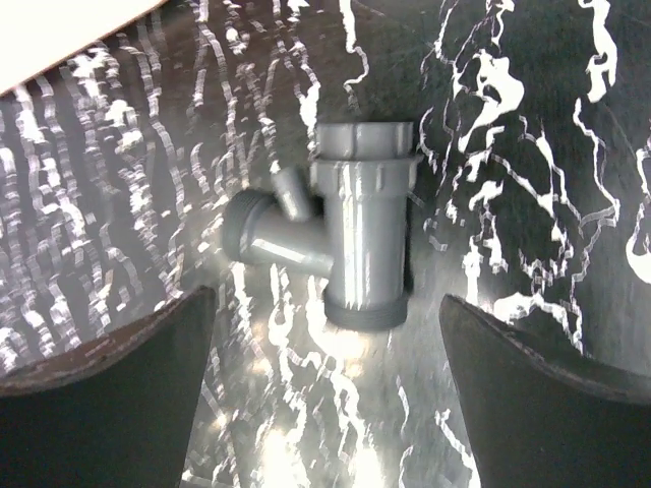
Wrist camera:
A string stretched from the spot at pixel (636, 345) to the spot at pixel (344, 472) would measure 24.6 cm.
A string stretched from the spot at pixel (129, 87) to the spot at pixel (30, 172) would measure 17.6 cm.
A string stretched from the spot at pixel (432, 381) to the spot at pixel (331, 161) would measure 18.1 cm.
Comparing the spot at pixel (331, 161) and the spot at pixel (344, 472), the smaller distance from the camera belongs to the spot at pixel (331, 161).
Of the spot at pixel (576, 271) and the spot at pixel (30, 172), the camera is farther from the spot at pixel (30, 172).
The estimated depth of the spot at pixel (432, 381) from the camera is 29.5 cm.
